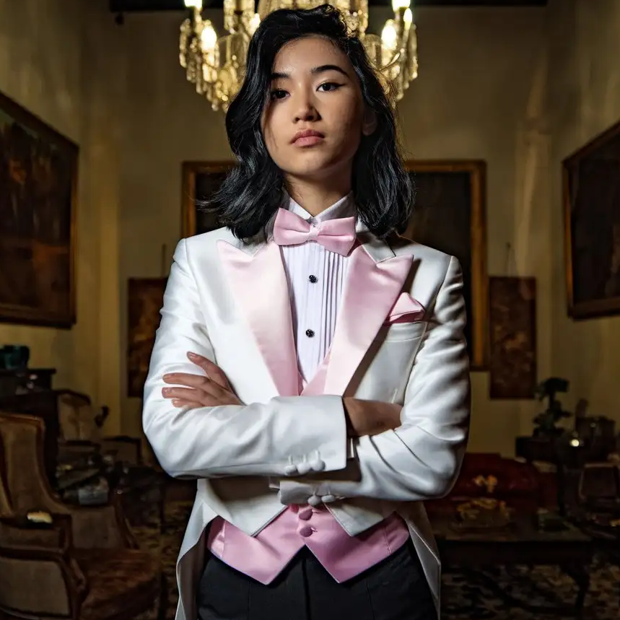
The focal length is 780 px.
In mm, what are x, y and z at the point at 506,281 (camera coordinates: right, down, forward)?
(2018, -290, 8023)

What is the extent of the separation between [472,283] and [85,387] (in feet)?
13.2

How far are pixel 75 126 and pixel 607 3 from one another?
15.9ft

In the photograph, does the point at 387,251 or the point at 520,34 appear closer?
the point at 387,251

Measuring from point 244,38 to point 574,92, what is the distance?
13.5 feet

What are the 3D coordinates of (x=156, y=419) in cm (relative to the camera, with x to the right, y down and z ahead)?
(-25, 18, 129)

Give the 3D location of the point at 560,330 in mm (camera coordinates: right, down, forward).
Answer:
(2499, 201, 7797)

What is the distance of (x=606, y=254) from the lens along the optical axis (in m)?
6.52

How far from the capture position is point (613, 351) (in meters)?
6.45

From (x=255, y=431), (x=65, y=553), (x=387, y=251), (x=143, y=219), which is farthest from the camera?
(x=143, y=219)

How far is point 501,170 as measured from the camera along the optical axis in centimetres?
813

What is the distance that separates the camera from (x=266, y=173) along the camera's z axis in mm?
1426

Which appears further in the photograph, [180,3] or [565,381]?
[180,3]

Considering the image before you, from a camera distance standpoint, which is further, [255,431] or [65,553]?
[65,553]

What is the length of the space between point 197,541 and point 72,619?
1.97m

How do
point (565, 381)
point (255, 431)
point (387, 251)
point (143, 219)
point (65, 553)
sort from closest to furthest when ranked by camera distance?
point (255, 431)
point (387, 251)
point (65, 553)
point (565, 381)
point (143, 219)

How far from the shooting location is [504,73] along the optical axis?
8209 mm

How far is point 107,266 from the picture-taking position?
8.15m

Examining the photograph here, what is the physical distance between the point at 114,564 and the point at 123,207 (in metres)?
5.36

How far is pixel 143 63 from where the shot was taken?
27.3ft

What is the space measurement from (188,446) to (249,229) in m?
0.40

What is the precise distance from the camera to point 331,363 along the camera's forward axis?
1.28m

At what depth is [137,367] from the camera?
8.08m
